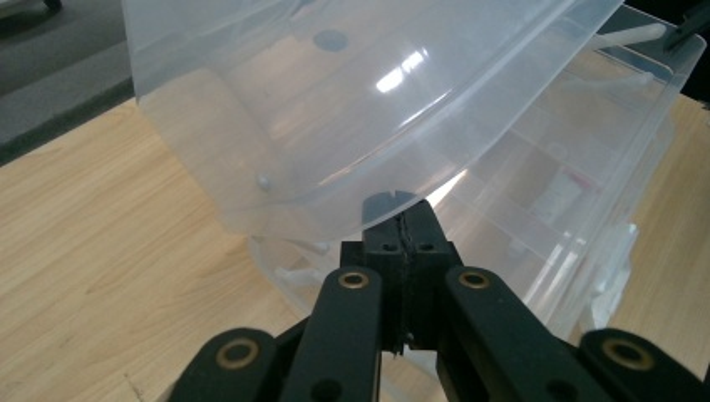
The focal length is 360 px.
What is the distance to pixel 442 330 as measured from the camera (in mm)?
78

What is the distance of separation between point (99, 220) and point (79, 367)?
0.13 metres

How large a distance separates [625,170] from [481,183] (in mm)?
162

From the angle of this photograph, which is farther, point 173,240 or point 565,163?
point 565,163

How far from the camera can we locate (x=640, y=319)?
0.31m

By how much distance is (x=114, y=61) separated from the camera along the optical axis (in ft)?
4.23

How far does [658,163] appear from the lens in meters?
0.40

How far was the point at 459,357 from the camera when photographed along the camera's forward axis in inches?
2.79

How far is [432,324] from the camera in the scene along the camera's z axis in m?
0.08

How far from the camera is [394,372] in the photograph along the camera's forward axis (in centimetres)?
27.9

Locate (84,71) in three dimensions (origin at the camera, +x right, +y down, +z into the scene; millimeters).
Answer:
(-944, -454, 1256)

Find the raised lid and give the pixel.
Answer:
(335, 109)

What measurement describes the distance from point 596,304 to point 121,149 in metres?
0.45

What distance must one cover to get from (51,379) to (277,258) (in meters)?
0.18

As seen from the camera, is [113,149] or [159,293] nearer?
[159,293]

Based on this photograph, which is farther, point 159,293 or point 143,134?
point 143,134

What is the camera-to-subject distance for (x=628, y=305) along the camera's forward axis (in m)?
0.31

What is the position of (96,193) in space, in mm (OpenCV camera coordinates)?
(-250, -8, 348)
